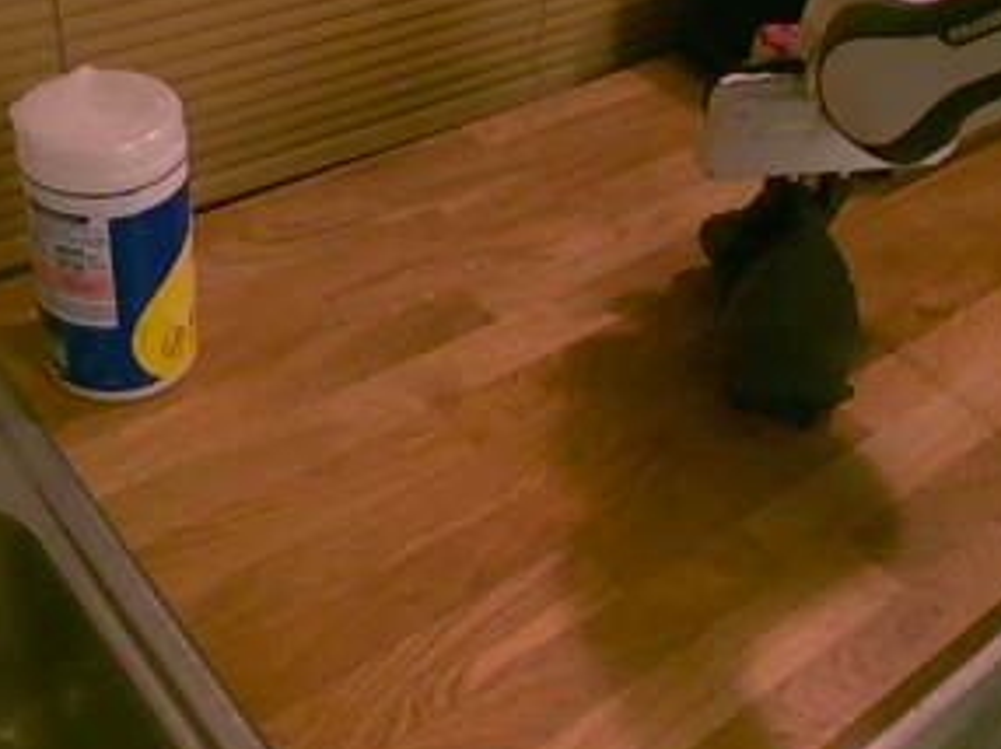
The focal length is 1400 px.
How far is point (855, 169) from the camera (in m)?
1.025
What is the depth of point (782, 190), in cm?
102.9
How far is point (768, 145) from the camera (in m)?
0.976
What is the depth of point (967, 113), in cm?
75.5
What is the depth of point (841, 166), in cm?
100.8
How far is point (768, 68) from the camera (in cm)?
94.6
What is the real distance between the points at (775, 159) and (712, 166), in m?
0.047
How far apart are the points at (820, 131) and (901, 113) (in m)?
0.205
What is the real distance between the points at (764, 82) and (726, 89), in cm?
2.7
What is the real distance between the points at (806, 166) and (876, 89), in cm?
22.4
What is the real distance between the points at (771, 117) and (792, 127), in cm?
2.5
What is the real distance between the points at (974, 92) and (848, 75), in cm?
7.4
